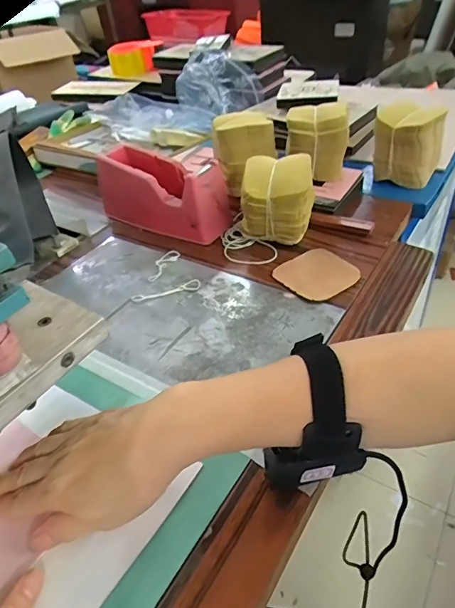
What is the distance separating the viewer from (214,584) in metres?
0.283

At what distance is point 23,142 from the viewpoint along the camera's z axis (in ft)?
2.728

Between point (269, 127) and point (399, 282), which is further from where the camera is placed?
point (269, 127)

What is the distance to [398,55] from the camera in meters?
2.195

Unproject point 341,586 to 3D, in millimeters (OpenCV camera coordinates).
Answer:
(240, 596, 922)

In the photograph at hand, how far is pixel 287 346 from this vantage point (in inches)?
17.01

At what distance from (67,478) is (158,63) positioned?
0.983 meters

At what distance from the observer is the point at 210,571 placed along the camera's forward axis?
0.288 metres

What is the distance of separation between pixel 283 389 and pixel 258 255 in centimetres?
31.1

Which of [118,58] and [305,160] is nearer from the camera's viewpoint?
[305,160]

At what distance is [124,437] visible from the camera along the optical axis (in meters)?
0.270

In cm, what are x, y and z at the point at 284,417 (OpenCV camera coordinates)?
(3.5, 6.9, 26.7)

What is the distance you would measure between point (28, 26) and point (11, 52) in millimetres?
685

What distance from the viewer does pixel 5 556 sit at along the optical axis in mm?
300

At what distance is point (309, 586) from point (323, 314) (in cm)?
75.9

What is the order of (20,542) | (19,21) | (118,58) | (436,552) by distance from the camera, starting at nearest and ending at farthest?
1. (20,542)
2. (436,552)
3. (118,58)
4. (19,21)

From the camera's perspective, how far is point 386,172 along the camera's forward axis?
647 millimetres

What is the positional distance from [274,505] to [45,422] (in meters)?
0.212

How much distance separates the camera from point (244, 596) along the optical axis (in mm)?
278

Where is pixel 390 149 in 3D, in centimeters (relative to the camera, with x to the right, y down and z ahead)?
(23.0, -21.7, 61.6)

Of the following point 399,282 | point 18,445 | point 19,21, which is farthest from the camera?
point 19,21

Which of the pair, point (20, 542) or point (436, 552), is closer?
point (20, 542)

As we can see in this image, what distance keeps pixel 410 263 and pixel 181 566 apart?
40.3 centimetres
